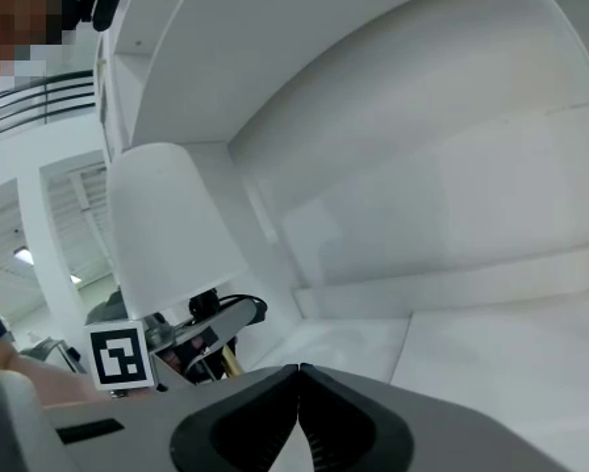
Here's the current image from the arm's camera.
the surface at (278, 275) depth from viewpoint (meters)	0.478
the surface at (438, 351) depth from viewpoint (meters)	0.207
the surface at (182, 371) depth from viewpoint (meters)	0.174
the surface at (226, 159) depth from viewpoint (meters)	0.461
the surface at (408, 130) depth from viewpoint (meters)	0.267
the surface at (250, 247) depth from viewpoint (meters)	0.444
